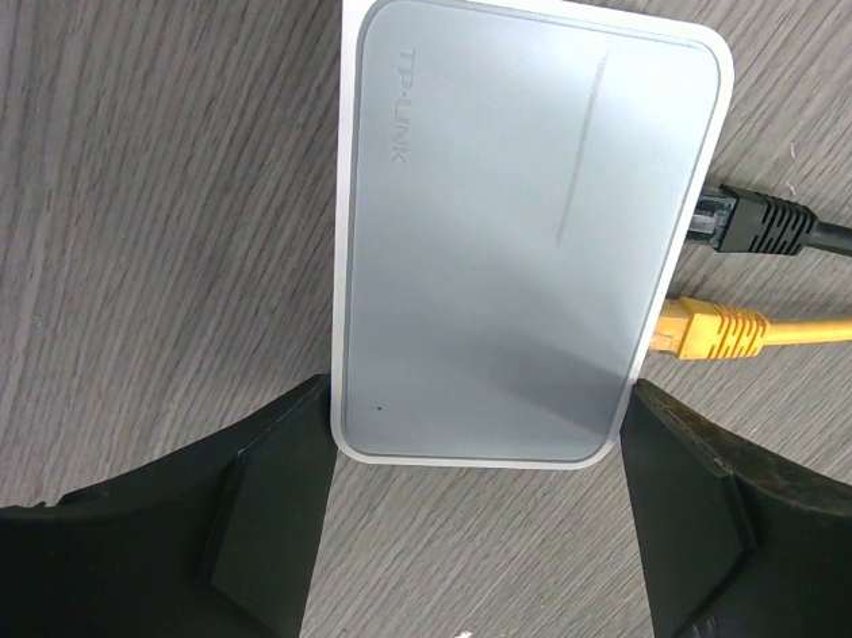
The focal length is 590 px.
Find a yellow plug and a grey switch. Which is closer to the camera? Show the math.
Yellow plug: at (712, 330), depth ~ 14.0 cm
Grey switch: at (529, 233), depth ~ 11.4 cm
Compare the depths: 11.4 < 14.0
Answer: grey switch
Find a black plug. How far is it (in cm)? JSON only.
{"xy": [759, 223], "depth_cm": 13.0}
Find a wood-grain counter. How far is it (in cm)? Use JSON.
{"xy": [116, 192], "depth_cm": 12.2}
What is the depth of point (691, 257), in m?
0.149
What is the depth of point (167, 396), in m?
0.149
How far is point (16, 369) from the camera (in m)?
0.140
